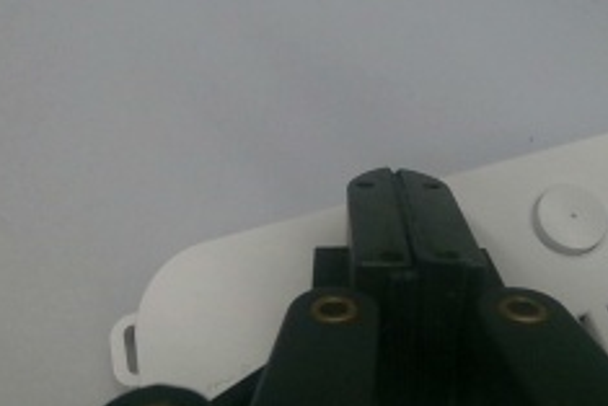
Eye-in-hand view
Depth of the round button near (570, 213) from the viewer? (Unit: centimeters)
Depth: 11.8 cm.
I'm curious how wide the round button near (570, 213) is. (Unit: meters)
Around 0.015 m, I'd say.
